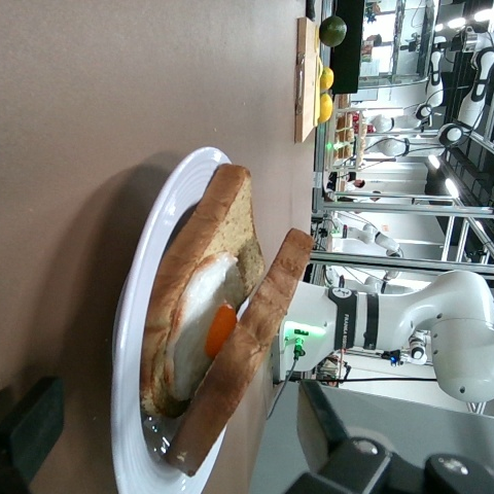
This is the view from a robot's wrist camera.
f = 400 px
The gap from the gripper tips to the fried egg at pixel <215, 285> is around eighty-two millimetres.
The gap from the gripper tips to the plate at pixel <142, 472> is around fifty millimetres.
